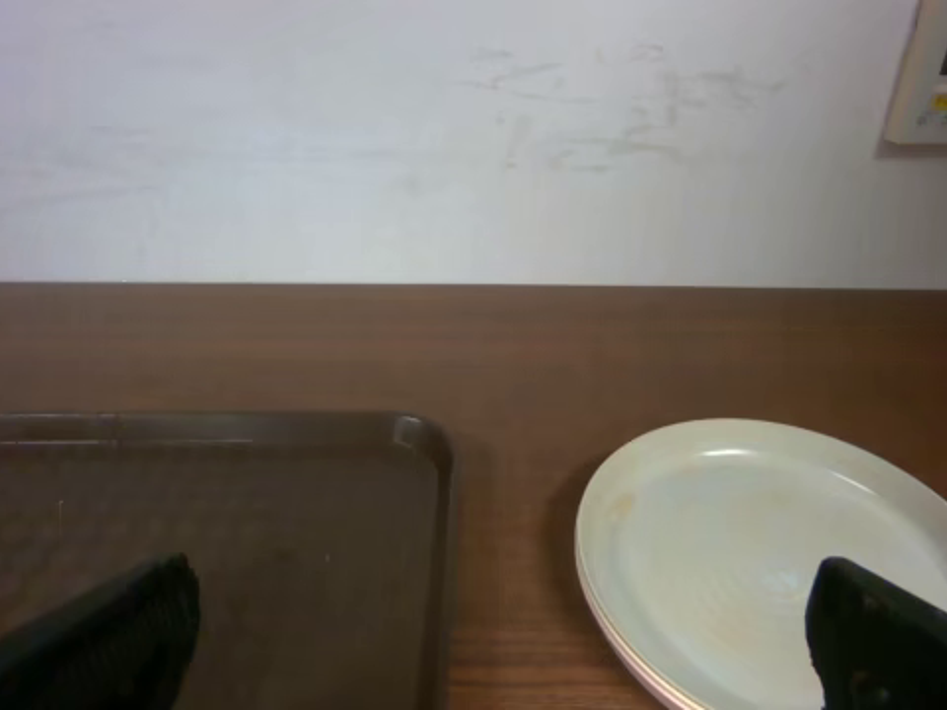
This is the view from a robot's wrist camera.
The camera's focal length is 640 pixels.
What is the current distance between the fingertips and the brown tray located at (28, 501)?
Approx. 37.1 centimetres

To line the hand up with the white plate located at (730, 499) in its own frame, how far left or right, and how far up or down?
12.7 centimetres to the right; 15.0 centimetres down

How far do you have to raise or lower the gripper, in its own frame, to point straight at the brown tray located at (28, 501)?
15.1 centimetres down

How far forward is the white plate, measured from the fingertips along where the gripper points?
Approx. 21.8 centimetres

